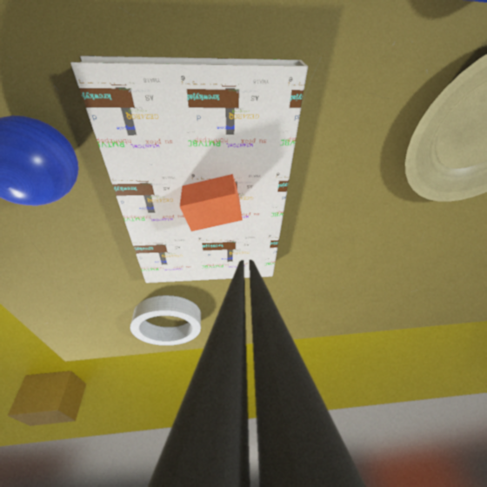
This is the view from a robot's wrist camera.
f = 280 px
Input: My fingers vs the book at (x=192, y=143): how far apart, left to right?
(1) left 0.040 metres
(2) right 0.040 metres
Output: 1
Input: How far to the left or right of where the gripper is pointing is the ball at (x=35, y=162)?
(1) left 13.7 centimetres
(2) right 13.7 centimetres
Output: 1
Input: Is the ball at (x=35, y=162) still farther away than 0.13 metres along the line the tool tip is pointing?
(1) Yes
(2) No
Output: 2
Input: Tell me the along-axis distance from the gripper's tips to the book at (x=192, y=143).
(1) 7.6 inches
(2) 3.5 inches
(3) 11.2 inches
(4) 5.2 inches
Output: 4
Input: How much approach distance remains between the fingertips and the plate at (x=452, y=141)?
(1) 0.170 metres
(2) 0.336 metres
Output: 1
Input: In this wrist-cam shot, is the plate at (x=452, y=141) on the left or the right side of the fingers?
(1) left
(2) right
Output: 2
